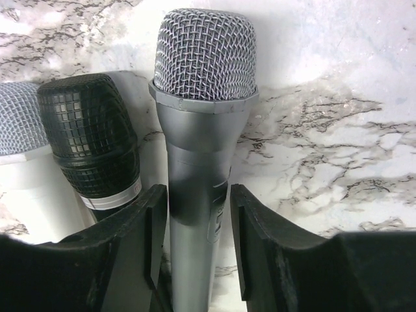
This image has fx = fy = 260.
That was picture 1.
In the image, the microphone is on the left.
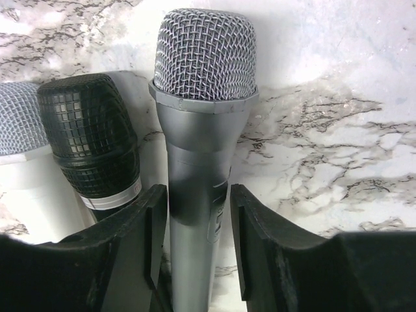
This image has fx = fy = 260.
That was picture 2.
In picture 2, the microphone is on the left.
